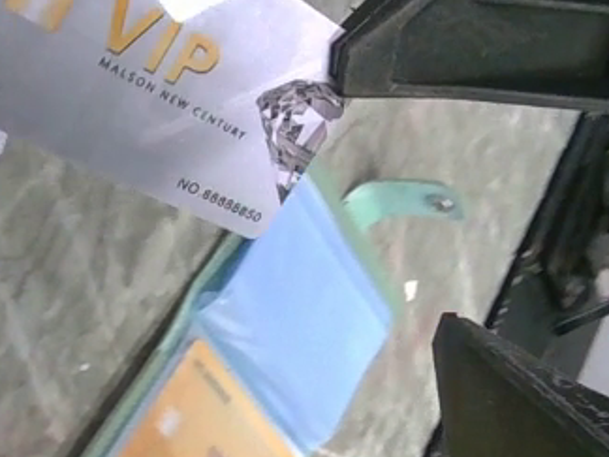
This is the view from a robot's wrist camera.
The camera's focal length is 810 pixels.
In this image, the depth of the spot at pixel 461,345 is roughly 13.4 centimetres.
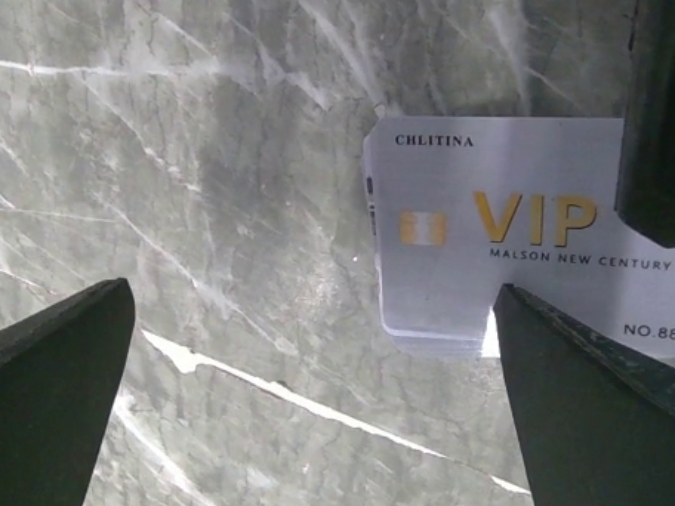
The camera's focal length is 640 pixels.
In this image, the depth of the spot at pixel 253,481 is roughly 21.5 centimetres.
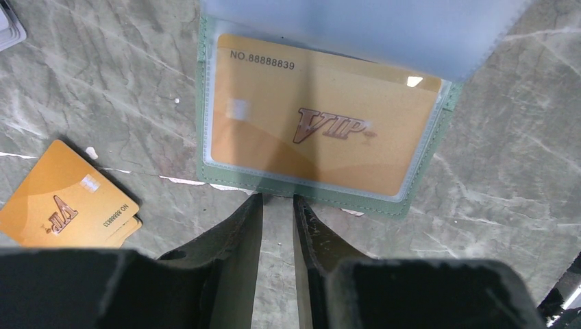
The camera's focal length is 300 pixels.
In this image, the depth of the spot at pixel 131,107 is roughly 13.9 centimetres.
